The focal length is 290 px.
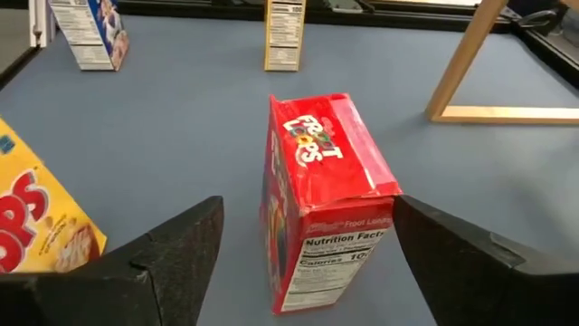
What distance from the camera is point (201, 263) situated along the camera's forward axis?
84 mm

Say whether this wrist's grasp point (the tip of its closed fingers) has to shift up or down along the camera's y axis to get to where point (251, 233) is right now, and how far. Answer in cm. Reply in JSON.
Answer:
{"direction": "down", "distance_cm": 3.8}

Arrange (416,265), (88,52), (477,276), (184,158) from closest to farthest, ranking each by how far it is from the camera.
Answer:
(477,276)
(416,265)
(184,158)
(88,52)

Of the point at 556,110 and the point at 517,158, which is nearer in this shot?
the point at 517,158

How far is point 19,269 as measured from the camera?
137 millimetres

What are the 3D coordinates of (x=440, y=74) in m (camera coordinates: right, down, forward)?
(0.219, -0.124, 0.419)

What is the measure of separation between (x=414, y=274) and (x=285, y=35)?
32.3cm

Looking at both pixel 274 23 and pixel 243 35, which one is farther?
pixel 243 35

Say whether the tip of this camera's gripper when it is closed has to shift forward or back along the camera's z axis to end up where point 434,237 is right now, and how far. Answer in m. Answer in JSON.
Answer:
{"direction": "back", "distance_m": 0.028}

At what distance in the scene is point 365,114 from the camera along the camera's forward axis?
1.124 ft

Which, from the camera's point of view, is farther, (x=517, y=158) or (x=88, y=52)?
(x=88, y=52)

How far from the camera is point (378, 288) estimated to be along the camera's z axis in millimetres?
207

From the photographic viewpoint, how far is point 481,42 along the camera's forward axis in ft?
0.887

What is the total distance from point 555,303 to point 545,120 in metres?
0.408

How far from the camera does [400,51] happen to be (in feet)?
1.511

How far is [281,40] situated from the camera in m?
0.357

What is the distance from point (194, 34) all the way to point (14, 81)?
23.3 centimetres

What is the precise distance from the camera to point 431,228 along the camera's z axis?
82 millimetres

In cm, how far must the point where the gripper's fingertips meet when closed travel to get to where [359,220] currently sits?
1.7

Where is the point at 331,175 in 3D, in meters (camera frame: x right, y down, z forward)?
(0.016, 0.005, 0.111)

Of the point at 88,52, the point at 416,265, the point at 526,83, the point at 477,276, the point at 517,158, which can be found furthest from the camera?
the point at 526,83

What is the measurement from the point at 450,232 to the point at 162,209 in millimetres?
220

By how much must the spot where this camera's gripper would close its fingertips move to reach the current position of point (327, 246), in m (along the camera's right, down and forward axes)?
(0.006, 0.017, 0.011)

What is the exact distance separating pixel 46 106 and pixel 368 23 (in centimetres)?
48.7

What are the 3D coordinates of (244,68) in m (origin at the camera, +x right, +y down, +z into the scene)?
(-0.059, -0.125, 0.395)

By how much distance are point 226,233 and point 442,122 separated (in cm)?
27.5

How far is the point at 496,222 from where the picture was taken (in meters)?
0.252
